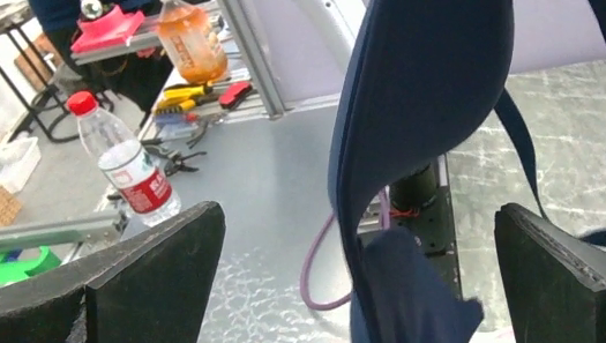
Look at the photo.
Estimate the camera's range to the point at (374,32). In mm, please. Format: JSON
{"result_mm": 114}

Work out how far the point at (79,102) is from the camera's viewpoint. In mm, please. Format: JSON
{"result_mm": 692}

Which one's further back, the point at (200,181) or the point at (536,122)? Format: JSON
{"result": "point at (200,181)"}

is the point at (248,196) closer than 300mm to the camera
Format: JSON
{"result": false}

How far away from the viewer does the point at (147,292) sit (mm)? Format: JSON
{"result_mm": 108}

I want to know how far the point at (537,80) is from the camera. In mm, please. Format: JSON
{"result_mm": 779}

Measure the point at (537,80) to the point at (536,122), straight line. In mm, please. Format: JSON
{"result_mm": 106}

